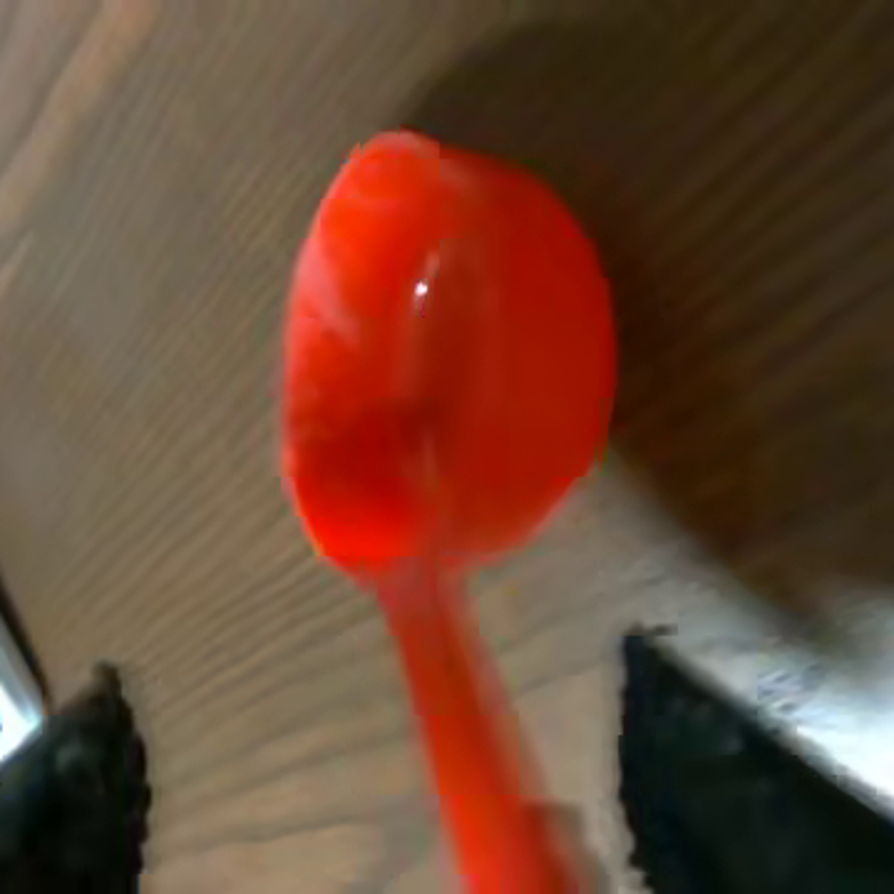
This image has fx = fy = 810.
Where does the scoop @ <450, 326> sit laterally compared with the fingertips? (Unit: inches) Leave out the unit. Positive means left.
-0.5

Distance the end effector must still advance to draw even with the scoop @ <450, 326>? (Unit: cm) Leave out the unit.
2.4

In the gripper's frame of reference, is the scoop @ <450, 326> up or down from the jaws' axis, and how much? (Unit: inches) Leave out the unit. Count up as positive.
1.7

